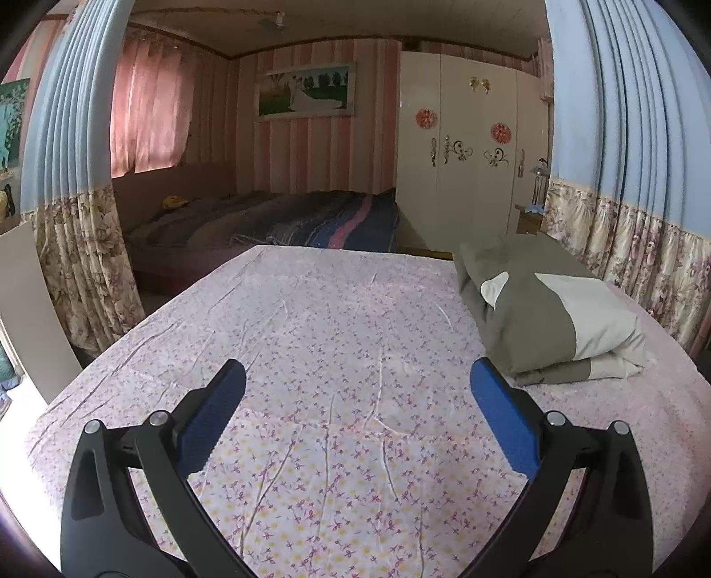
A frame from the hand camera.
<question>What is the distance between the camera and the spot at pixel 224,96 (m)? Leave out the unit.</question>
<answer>2.742</answer>
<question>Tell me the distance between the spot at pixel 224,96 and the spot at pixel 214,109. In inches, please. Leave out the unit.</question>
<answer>11.1</answer>
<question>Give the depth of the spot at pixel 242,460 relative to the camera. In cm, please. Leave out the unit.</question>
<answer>17.5</answer>
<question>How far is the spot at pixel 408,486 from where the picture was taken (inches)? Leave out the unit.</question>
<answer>6.4</answer>
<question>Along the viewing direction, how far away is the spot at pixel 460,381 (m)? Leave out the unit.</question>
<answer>0.268</answer>
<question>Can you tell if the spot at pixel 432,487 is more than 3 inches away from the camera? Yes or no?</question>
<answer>yes</answer>
